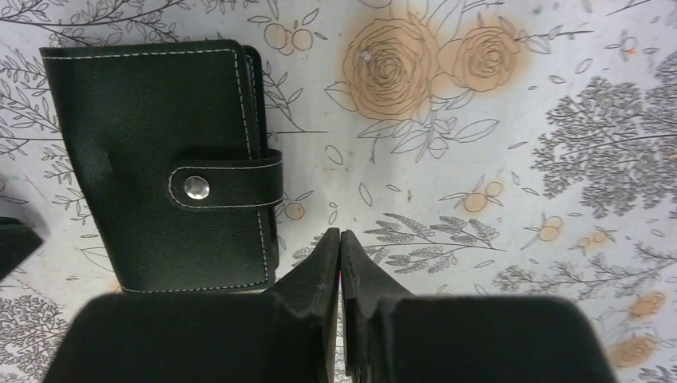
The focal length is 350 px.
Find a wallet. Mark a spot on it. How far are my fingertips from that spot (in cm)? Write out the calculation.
Where the fingertips would meet: pixel (339, 238), depth ≈ 14.9 cm
Wallet: pixel (158, 103), depth ≈ 12.5 cm
Ahead = object depth - fingertip depth = 12.5 - 14.9 = -2.4 cm
Right of the fingertips ≈ -6.6 cm
Down from the fingertips ≈ -5.2 cm
Straight-line distance = sqrt(ahead^2 + right^2 + down^2) = sqrt((-2.4)^2 + (-6.6)^2 + (-5.2)^2) = 8.7 cm
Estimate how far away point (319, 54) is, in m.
0.14
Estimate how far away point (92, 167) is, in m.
0.13
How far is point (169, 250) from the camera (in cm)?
14.9
